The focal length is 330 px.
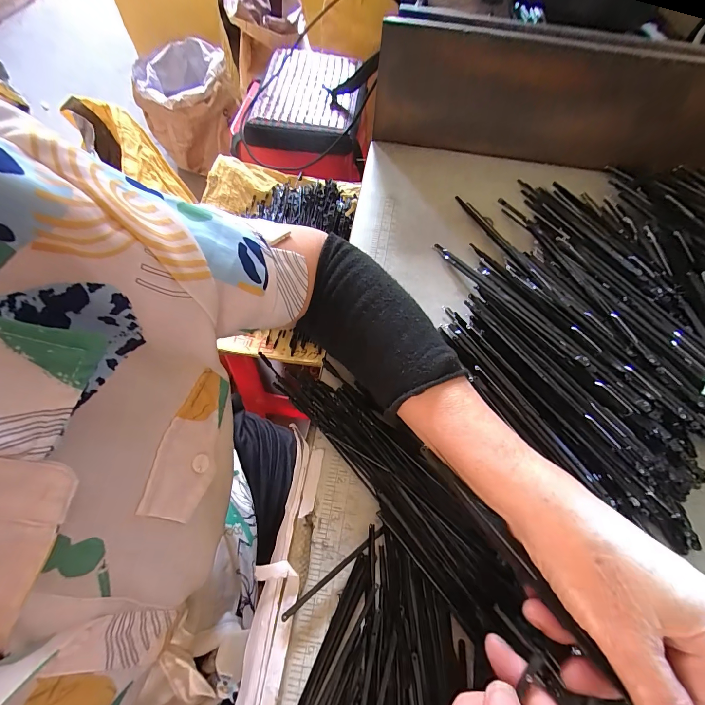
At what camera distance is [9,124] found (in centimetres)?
13.6

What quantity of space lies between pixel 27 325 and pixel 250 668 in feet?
0.745

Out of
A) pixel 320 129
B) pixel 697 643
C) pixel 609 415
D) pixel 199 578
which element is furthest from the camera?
pixel 320 129

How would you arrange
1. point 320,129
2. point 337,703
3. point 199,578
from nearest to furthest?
point 337,703
point 199,578
point 320,129

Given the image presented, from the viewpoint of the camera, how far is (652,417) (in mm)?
244

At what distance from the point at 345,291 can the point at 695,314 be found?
315mm

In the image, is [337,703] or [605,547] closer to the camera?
[605,547]

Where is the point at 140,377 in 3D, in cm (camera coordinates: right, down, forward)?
(-12.0, 1.4, 18.9)

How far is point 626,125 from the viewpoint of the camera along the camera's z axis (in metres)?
0.398

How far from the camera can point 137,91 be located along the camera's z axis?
3.362 ft

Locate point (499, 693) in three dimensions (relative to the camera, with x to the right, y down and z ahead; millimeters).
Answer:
(68, 158, 154)

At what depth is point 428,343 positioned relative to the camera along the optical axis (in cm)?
21.4

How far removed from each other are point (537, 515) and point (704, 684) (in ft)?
0.300

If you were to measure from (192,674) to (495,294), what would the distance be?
40.9cm

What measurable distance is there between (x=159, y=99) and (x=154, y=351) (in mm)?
1196

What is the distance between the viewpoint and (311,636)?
21.3 cm

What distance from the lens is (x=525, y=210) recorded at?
0.398 metres

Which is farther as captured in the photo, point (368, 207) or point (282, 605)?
point (368, 207)

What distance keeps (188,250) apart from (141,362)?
0.228 ft

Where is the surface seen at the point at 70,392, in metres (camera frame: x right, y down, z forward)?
(-0.125, 0.018, 0.148)

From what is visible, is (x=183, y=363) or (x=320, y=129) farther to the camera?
(x=320, y=129)

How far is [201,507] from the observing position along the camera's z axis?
22.7 cm

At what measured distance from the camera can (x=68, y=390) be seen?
14.7 cm
